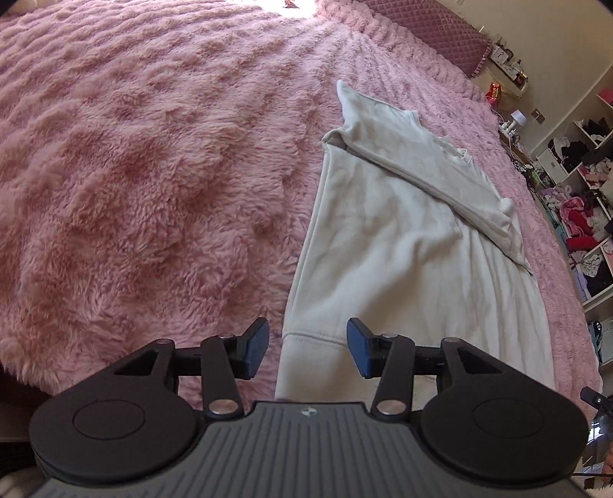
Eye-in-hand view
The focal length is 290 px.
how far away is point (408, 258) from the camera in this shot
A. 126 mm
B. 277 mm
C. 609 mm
B

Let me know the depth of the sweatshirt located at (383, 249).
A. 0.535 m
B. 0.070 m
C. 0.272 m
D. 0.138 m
C

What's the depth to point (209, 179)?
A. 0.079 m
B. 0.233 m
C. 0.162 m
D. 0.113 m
B

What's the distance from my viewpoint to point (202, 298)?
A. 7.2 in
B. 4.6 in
A

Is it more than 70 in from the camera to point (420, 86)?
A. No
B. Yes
A

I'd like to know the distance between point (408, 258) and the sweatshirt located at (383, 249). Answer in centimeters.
2.9 cm

